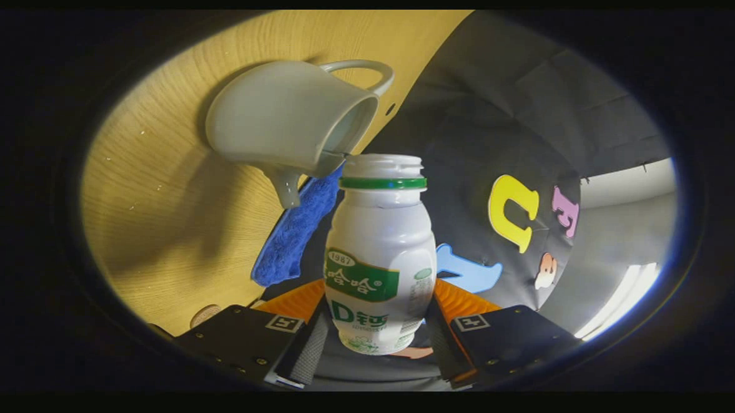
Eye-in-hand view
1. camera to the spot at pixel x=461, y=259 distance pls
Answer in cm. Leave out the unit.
54.2
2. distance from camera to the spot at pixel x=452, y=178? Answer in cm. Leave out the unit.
63.1
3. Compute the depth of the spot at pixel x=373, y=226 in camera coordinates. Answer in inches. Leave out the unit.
3.2
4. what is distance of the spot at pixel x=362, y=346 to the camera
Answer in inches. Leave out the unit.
3.8
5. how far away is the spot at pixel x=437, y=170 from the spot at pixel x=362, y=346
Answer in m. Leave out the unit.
0.646
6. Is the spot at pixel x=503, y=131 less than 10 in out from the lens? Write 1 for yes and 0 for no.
0
